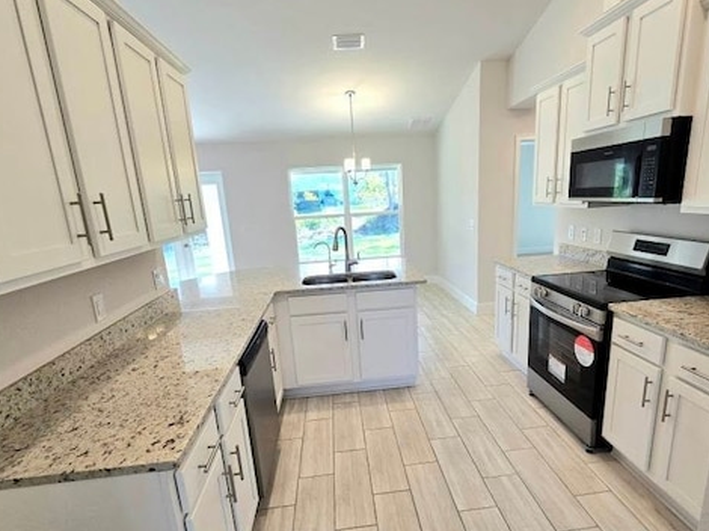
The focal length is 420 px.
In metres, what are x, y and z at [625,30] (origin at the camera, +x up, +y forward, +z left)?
(1.33, 2.42, -1.56)

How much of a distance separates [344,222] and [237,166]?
192 centimetres

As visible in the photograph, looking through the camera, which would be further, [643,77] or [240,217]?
[240,217]

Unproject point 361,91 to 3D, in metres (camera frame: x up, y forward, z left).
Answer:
(2.08, 5.24, -0.11)

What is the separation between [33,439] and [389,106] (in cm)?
540

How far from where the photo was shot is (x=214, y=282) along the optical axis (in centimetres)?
348

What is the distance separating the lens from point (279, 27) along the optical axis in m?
3.91

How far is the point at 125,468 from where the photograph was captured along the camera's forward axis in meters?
1.06

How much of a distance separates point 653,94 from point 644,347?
52.4 inches

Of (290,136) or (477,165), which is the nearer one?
(477,165)

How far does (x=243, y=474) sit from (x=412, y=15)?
390cm

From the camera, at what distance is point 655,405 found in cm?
182

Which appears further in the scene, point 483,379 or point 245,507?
point 483,379

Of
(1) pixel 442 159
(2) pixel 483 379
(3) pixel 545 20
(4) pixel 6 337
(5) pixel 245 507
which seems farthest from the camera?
(1) pixel 442 159

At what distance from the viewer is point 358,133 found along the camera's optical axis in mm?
6792

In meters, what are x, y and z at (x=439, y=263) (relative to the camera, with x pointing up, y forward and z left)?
(0.01, 7.14, -1.50)

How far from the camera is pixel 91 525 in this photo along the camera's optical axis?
110 centimetres

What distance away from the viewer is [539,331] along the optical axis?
9.28 ft

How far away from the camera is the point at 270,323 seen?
2871 mm

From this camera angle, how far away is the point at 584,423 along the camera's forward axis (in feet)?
7.66

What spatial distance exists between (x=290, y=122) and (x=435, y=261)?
3240mm

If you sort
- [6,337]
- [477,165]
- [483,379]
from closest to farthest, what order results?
[6,337] → [483,379] → [477,165]

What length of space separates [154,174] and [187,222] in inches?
17.2
